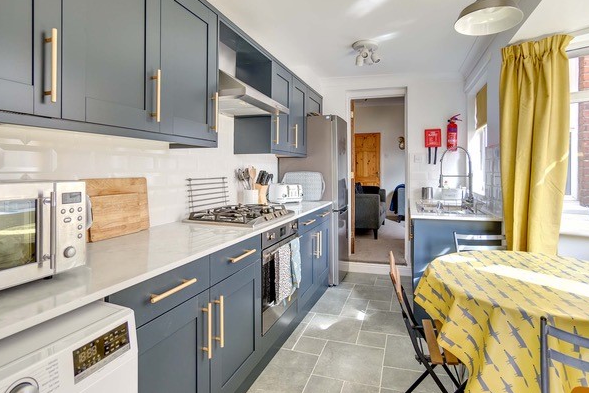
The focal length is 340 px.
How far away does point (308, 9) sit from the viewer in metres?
2.47

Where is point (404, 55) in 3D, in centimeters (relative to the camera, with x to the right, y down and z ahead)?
(113, -144, 343)

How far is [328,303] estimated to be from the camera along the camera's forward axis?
3.22 metres

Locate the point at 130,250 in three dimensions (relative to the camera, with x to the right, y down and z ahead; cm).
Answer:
(-69, 23, 143)

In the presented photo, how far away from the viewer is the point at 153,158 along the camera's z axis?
200 centimetres

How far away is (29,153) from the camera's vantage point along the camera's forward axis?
4.44ft

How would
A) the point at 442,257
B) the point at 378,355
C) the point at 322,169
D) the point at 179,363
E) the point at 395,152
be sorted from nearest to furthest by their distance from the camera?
the point at 179,363 < the point at 442,257 < the point at 378,355 < the point at 322,169 < the point at 395,152

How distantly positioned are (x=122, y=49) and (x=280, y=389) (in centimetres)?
192

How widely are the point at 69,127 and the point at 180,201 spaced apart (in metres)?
1.06

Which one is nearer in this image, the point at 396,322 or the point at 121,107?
the point at 121,107

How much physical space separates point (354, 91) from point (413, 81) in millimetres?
727

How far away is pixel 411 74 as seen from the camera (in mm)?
4050

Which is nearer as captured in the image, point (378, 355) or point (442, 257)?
point (442, 257)

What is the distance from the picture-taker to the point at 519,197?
7.96ft

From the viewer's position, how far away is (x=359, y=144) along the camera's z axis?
27.3 ft

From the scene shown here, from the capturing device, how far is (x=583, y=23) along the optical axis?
217cm

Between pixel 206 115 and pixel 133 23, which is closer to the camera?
pixel 133 23

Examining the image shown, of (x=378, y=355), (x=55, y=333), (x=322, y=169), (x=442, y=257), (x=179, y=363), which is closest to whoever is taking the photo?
(x=55, y=333)

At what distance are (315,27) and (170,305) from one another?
2.44 meters

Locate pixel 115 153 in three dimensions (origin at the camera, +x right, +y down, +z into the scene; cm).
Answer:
(-93, -22, 175)

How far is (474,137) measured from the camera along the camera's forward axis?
3884 millimetres

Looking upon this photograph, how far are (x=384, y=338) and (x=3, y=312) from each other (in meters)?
2.34

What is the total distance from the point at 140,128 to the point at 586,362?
178cm
